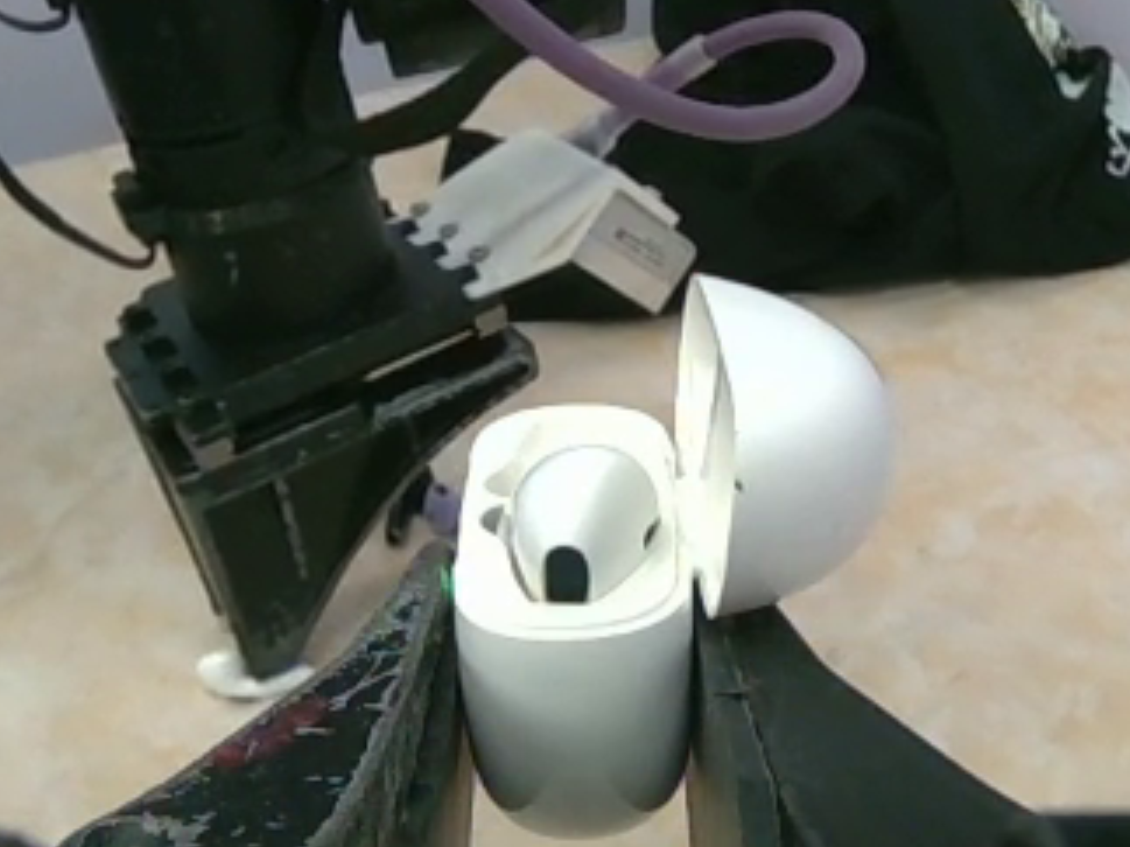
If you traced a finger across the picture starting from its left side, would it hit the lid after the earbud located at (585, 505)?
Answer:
yes
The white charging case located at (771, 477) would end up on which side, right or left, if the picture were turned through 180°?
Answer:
left
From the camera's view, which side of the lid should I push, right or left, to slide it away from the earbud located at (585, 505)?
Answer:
left
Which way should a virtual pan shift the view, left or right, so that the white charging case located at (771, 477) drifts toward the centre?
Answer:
right
